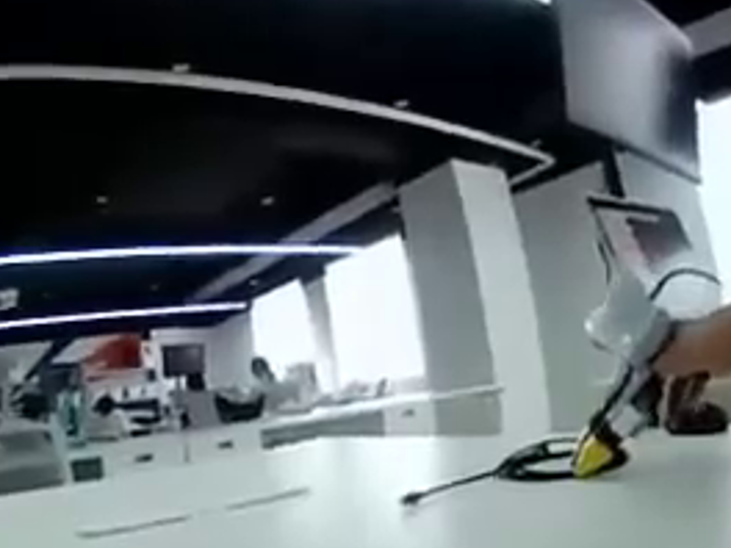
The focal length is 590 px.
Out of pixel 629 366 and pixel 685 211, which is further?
pixel 685 211

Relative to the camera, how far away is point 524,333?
4906 mm

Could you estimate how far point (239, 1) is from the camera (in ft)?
9.08

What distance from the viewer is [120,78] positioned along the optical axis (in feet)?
9.24

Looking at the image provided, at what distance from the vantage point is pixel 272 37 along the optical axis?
3.13 meters

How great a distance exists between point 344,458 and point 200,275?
18.599ft

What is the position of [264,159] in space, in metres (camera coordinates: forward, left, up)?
(4.539, 0.766, 0.923)

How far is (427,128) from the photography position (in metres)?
4.65

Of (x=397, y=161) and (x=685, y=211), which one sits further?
(x=397, y=161)

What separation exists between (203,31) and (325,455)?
2.59 metres

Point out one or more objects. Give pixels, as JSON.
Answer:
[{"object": "black Type-C cable", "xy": [524, 469]}]

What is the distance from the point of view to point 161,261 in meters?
5.91

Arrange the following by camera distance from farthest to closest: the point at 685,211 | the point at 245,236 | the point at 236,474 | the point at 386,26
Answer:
the point at 245,236 > the point at 685,211 > the point at 386,26 > the point at 236,474

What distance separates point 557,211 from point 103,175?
3974 millimetres

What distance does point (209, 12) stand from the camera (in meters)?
2.77

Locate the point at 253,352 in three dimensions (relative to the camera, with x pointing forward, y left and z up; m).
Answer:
(6.272, 1.226, -0.859)

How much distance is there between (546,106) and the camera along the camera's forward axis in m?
4.56

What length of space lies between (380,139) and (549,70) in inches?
58.44
